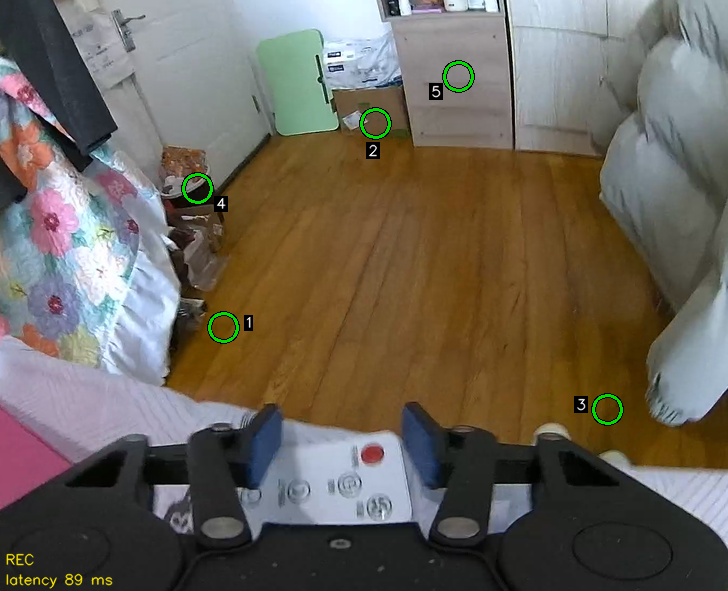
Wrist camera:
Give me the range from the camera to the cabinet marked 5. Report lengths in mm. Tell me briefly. I'd estimate 1422 mm.
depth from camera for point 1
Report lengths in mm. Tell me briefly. Roughly 1136 mm from the viewpoint.
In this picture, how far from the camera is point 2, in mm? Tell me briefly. Depth: 1819 mm.
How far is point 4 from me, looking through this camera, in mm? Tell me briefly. Estimated at 1383 mm.
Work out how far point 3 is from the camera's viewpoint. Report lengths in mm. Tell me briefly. It's 751 mm away.
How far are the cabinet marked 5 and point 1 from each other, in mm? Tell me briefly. 1310 mm
